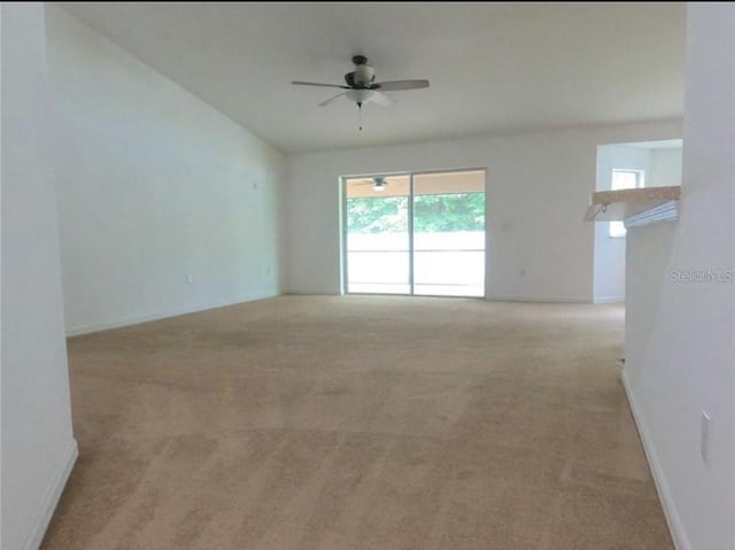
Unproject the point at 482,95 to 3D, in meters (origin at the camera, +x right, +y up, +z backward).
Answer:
(0.71, 1.11, -2.66)

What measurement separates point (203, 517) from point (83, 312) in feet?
10.0

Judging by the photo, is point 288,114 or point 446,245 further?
point 446,245

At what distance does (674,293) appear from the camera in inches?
49.1

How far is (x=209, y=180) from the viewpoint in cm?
537

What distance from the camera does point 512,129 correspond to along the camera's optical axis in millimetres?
5051

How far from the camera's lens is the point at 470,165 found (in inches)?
243

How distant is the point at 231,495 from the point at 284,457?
0.81 feet

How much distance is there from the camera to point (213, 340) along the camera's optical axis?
345 centimetres

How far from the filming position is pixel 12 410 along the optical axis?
1.01 m

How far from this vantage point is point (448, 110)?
4.17 m

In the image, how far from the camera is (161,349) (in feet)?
10.2

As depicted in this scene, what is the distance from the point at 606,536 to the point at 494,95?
2.23 metres

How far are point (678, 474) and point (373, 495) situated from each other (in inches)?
32.7

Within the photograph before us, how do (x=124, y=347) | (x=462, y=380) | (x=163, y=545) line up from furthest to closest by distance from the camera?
1. (x=124, y=347)
2. (x=462, y=380)
3. (x=163, y=545)

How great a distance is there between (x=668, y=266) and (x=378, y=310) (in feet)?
12.8

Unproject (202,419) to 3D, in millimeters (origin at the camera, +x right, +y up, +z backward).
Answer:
(-710, -623, -1851)

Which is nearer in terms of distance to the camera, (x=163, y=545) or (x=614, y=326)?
(x=163, y=545)

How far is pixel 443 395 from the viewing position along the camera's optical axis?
2115mm

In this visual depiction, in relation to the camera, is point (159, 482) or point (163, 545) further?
point (159, 482)

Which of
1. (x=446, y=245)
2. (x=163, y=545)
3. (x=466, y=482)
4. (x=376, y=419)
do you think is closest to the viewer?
(x=163, y=545)

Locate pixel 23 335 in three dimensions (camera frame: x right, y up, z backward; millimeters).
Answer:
(-864, -153, -1079)

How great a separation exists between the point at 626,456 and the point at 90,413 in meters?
2.19
